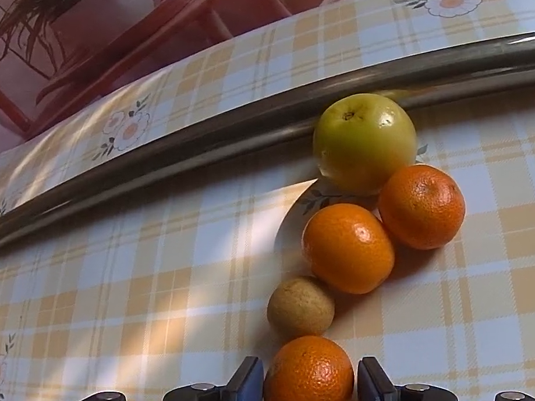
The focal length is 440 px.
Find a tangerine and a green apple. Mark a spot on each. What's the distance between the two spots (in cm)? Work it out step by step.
Tangerine: at (348, 249), depth ≈ 16.8 cm
Green apple: at (364, 136), depth ≈ 17.6 cm
Difference across the image ≈ 4.9 cm
Depth difference = 17.6 − 16.8 = 0.8 cm
Straight-line distance = √(difference across the image² + depth difference²) = √(4.9² + 0.8²) = 5.0 cm
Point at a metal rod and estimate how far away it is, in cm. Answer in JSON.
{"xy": [493, 65], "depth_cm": 18.2}
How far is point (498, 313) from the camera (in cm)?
16.2
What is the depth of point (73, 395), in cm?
24.0
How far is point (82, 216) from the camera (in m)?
0.307
